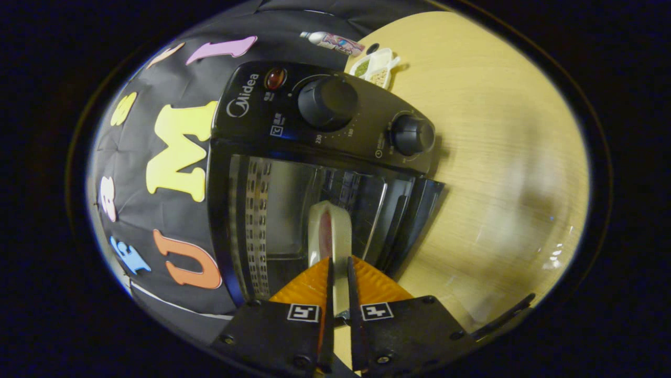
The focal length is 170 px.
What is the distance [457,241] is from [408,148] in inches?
4.91

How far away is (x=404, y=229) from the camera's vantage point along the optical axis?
0.556ft

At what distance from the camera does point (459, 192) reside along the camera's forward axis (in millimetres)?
147

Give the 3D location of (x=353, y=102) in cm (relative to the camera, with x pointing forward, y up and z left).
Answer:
(8.5, 6.0, -0.9)

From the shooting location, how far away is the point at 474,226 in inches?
4.90

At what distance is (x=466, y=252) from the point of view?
124mm

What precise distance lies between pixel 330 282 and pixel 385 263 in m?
0.114

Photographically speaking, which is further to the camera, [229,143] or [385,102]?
[385,102]

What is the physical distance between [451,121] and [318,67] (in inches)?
6.25

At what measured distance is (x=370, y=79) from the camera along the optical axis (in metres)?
0.250

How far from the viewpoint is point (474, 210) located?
0.422 feet

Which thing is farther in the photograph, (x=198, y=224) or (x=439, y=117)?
(x=198, y=224)

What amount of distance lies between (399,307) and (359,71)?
43.9 centimetres

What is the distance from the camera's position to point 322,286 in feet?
0.300

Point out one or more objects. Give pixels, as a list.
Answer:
- small divided dish (378, 65)
- food (329, 233)

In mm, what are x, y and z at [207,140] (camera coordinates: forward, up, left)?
(371, 178, 394)

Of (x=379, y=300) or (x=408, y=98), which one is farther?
(x=408, y=98)

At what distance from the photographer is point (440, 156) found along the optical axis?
164 mm
